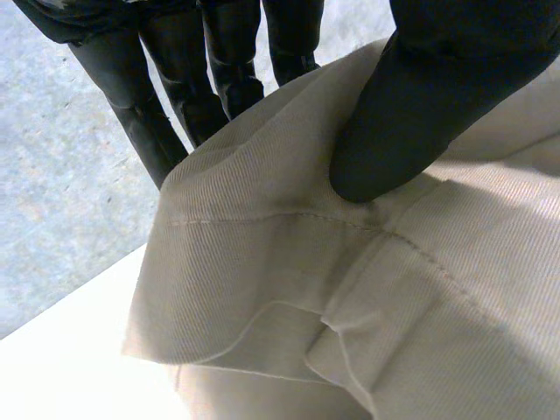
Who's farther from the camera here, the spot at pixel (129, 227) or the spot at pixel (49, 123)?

The spot at pixel (129, 227).

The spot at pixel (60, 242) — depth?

56.7 cm.

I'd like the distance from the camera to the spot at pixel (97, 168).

57.5 cm.

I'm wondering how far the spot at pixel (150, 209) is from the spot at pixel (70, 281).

17.9 cm.

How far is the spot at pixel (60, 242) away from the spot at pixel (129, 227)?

10.7 cm.

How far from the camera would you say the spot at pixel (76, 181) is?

56.3 cm.

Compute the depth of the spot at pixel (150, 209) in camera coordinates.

62.7 cm.

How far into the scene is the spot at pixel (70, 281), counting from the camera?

58.3 cm.

